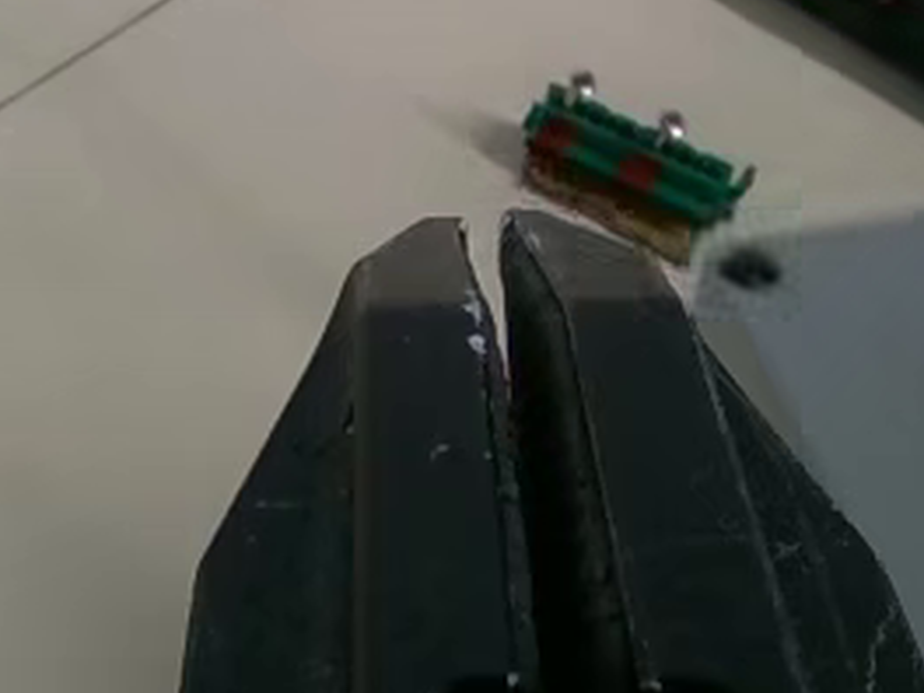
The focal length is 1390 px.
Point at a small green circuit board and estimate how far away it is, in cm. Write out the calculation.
Location: (614, 169)
Edges: (531, 112), (724, 219)
Span in the image = sqrt((724 - 531)^2 + (219 - 112)^2) = 221 px
True span: about 4.7 cm
Distance = focal length * true span / span in the image = 1390 * 4.7 / 221 = 29.6 cm
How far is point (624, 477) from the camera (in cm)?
6.4
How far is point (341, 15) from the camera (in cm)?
31.9
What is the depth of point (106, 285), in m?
0.250
